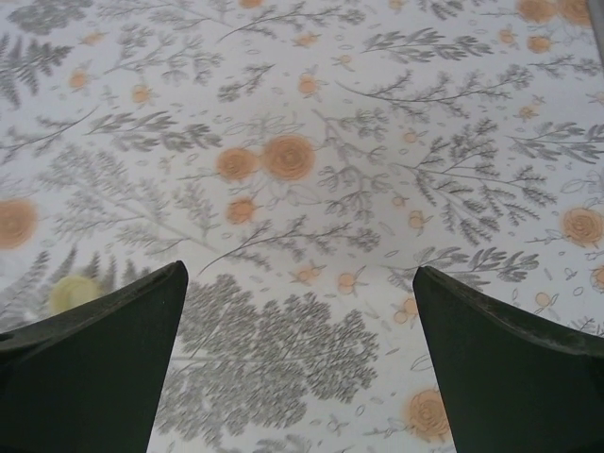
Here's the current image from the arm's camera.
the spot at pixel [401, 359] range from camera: 0.244 m
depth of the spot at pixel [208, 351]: 0.248 m
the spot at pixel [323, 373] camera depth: 0.243 m
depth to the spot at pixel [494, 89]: 0.303 m
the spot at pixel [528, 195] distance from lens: 0.275 m
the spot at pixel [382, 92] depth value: 0.304 m
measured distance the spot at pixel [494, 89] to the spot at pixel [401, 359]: 0.228 m
